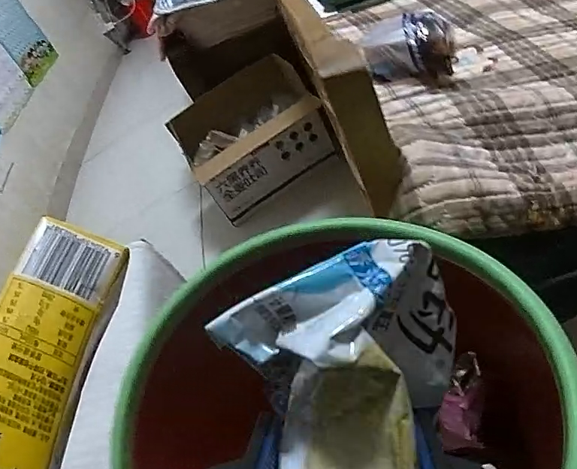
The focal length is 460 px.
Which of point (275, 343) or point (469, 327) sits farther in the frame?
point (469, 327)

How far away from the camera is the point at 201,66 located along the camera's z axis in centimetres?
102.5

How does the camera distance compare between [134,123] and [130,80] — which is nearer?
[134,123]

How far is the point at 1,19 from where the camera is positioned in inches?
60.55

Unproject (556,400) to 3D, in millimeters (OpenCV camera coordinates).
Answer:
(111, 67, 160)

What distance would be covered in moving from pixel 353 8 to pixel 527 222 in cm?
51.3

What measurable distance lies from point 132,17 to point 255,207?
2.311 metres

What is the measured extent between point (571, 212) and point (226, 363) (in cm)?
25.6

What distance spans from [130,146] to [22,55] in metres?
0.716

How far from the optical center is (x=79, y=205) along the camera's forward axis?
1.561 meters

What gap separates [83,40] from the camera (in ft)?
7.430

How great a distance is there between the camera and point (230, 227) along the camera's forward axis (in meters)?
1.085

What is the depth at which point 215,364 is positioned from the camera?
11.37 inches

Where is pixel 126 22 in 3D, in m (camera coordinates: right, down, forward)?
(-1.074, -1.405, 2.681)

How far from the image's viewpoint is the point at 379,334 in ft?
0.324

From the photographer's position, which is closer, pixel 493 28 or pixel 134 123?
pixel 493 28

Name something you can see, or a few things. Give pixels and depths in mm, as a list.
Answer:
- crumpled blue-and-white snack wrapper (348, 379): 93 mm
- open cardboard box (258, 139): 925 mm
- bin (461, 402): 260 mm

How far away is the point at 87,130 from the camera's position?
1.959 metres
